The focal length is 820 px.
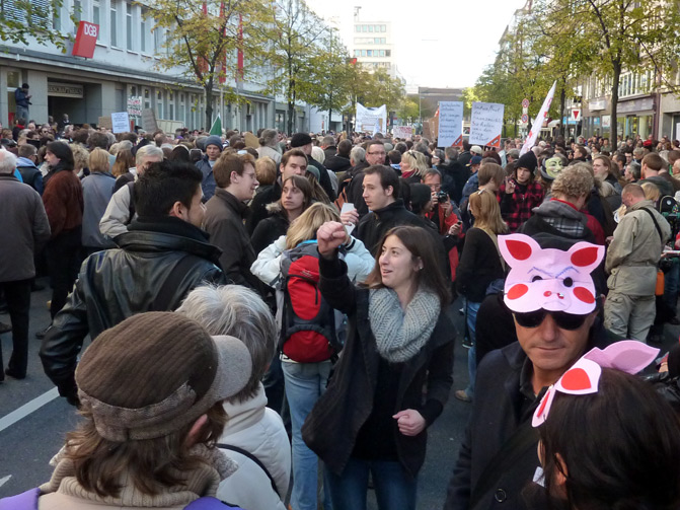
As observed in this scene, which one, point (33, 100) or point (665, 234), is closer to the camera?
point (665, 234)

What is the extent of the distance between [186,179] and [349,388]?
1.14 metres

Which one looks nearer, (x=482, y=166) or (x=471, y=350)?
(x=471, y=350)

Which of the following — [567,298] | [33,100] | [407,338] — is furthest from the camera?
[33,100]

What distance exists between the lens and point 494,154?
13.1 meters

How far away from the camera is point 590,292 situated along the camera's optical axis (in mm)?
2437

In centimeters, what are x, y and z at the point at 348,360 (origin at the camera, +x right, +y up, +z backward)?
(4, -45, -355)

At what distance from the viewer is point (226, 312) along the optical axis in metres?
2.52

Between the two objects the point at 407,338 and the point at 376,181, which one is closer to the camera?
the point at 407,338

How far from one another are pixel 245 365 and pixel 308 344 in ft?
8.18

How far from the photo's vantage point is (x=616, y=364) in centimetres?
190

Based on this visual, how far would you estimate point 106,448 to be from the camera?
1638 mm

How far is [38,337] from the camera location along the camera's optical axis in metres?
8.89

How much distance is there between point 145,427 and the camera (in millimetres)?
1640

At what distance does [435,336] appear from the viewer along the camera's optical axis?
3583 millimetres

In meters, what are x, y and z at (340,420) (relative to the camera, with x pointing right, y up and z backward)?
(0.00, -0.70, -3.48)

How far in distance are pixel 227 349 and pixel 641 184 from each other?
7.54 metres

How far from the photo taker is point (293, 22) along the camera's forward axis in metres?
38.5

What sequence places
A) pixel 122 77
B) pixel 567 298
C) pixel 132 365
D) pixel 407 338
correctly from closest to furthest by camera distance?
pixel 132 365 → pixel 567 298 → pixel 407 338 → pixel 122 77

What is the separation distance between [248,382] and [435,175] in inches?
325

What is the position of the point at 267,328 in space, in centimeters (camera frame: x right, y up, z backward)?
(-23, -23, -260)

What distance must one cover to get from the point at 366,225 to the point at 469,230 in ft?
2.84

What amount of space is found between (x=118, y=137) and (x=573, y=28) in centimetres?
1172
